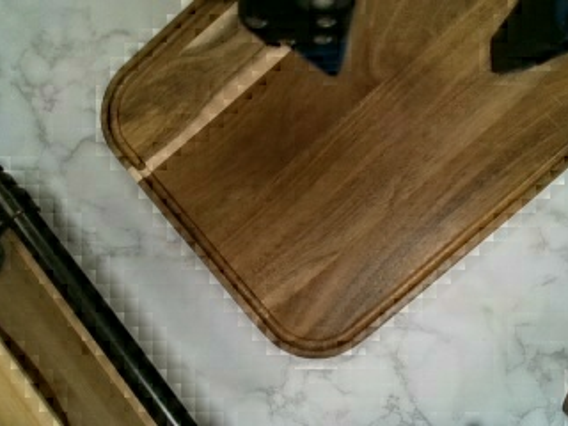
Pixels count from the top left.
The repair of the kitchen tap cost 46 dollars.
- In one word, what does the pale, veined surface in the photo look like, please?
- Marble
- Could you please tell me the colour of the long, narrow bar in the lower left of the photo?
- Black
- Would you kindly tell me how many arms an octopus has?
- An octopus has eight arms.
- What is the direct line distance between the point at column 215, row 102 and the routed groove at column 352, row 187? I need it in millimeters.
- Approximately 139 millimeters
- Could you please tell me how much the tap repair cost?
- The tap repair cost 46 dollars.
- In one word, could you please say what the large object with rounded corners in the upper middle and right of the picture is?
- Board
